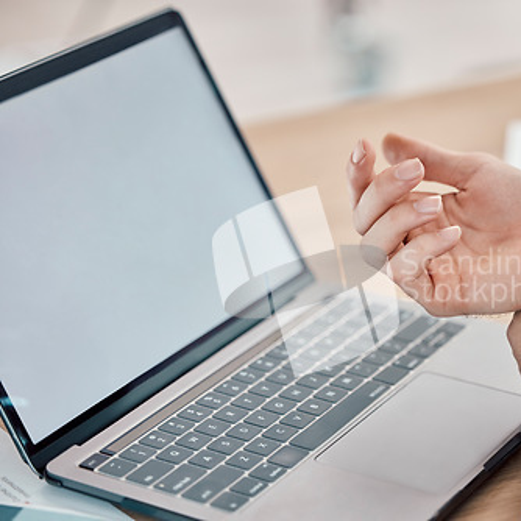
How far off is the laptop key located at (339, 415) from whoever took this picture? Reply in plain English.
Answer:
From where the picture was taken, the laptop key located at (339, 415) is about 85.3 centimetres away.
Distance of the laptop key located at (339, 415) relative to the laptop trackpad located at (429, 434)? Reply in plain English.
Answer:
The estimated distance from the laptop key located at (339, 415) to the laptop trackpad located at (429, 434) is 5.7 centimetres.
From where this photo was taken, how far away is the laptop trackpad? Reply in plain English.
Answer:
From the look of it, the laptop trackpad is 83.4 centimetres from the camera.
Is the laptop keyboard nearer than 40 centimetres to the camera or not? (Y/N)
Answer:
N.
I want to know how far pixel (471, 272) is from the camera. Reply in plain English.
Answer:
Seen from the camera, pixel (471, 272) lies at a depth of 91.2 centimetres.
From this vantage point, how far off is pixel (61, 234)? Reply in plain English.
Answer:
The camera sees pixel (61, 234) at a depth of 87.2 centimetres.
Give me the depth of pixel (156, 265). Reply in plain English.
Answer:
Looking through the camera, pixel (156, 265) is about 92.0 centimetres away.
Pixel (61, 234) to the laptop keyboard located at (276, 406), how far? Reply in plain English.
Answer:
Going straight from pixel (61, 234) to the laptop keyboard located at (276, 406) covers 16.6 centimetres.
